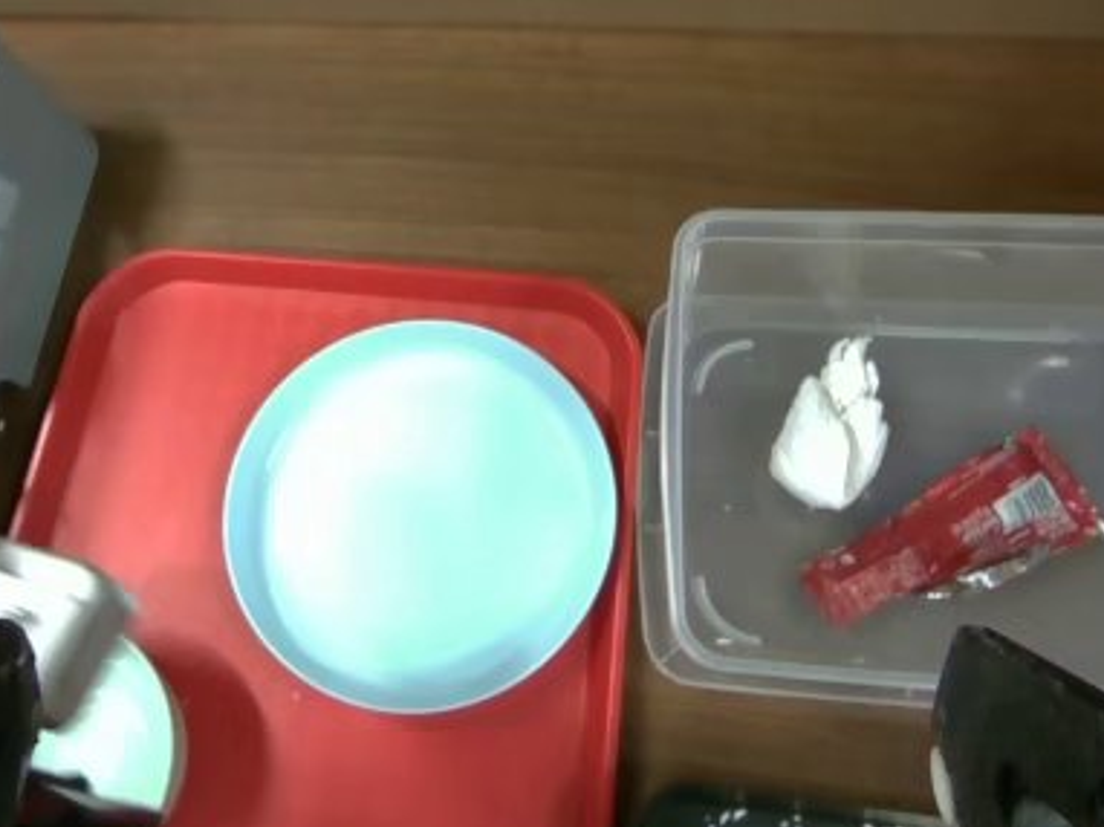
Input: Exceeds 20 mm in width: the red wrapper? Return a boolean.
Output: True
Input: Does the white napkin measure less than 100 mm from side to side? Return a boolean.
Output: True
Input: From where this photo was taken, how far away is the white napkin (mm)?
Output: 416
